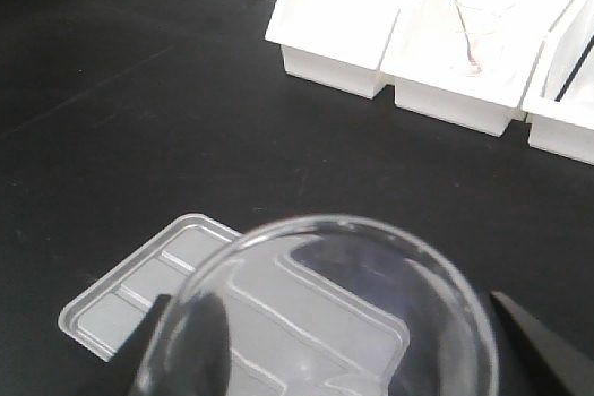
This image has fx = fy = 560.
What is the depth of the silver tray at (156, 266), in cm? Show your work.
Actual size ≈ 14.2 cm
Edges: (79, 341), (207, 217)
Size in the image = √((207 − 79)² + (341 − 217)²) = 178 px
Distance from the camera = focal length × actual size ÷ size in the image = 560 × 14.2 ÷ 178 = 44.7 cm
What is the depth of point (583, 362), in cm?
9.0
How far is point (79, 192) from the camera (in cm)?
53.9
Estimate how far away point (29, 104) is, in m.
0.666
